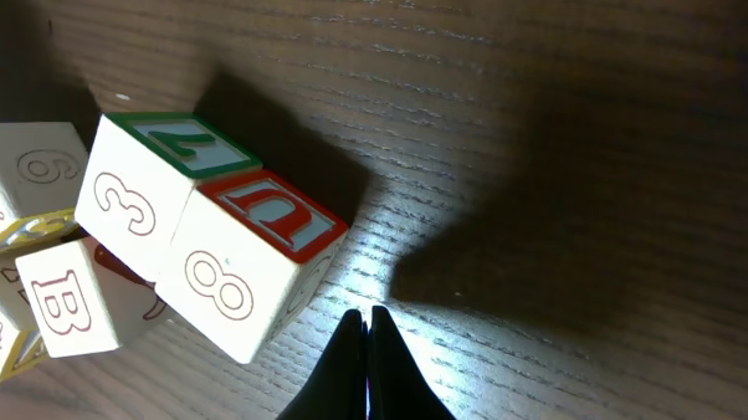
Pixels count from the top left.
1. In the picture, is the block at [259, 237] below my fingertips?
No.
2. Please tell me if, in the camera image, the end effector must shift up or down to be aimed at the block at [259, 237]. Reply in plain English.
The answer is up.
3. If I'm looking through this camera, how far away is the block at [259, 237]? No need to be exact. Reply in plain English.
The depth is 8 centimetres.
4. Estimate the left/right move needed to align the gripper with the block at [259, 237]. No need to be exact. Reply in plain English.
Probably 2 centimetres to the left.
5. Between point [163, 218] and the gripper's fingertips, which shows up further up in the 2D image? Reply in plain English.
Point [163, 218] is further up in the 2D image.
